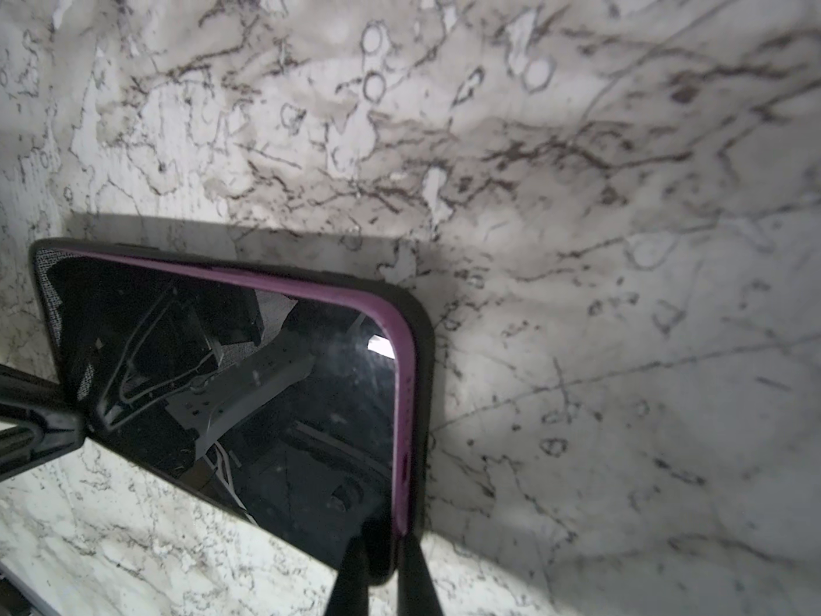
Input: in the photo, which way should the gripper shift sideways to get out of the way of the phone at (235, 393)?
Output: right
Input: Against the phone at (235, 393), is the case at (425, 374) positioned right or left in this shot?
Output: right
Input: gripper needs to back off from the case at (425, 374) — up or down in the frame?
Output: down
